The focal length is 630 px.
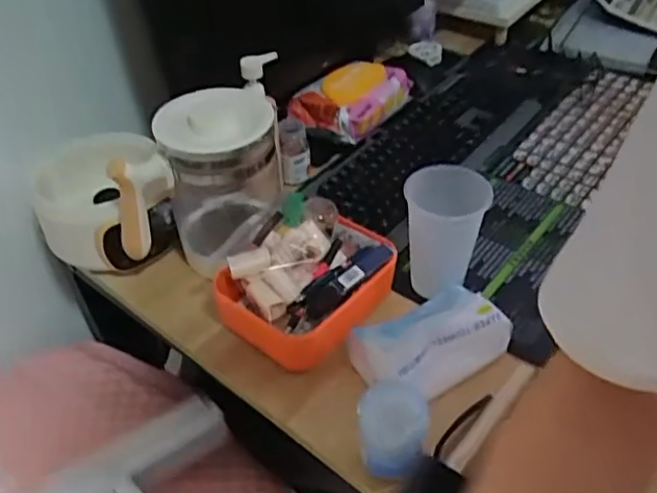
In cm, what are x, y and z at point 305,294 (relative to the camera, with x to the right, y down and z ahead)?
(-2.3, 4.7, 61.9)

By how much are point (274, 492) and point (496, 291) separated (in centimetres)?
34.1

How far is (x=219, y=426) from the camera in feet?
2.392

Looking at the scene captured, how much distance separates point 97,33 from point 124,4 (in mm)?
65

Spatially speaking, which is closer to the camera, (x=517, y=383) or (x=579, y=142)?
(x=517, y=383)

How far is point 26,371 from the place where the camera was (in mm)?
833

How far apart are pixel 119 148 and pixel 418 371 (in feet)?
1.568

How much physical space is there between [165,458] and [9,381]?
277mm

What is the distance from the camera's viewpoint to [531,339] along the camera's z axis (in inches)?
26.50

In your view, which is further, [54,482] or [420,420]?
[54,482]

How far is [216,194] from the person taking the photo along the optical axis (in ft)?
2.226

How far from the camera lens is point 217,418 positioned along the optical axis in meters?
0.740

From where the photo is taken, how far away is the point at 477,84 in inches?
41.17

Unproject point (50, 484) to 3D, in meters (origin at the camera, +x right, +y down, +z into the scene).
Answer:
(-0.305, 0.260, 0.677)

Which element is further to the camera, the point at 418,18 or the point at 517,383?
the point at 418,18

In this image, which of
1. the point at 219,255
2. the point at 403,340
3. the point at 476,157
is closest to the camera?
the point at 403,340

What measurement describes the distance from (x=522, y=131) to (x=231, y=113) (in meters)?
0.477

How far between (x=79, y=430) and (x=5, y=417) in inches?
3.74

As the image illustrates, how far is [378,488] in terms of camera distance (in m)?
0.553

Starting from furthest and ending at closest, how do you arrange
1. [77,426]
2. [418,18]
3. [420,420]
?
[418,18] > [77,426] > [420,420]

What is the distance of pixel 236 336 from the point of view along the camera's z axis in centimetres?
68.2

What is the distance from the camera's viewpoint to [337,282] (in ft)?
2.024

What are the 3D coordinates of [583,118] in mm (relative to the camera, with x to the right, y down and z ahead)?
(398, -200, 991)
